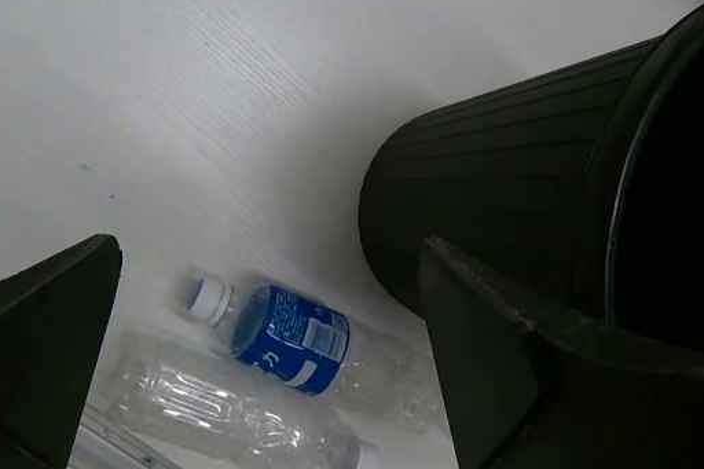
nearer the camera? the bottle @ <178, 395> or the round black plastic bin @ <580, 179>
The round black plastic bin.
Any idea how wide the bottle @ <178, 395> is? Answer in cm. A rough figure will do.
6 centimeters.
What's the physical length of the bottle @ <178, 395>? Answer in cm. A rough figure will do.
21 centimeters.
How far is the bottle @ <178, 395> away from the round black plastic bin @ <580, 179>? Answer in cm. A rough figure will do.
28 centimeters.
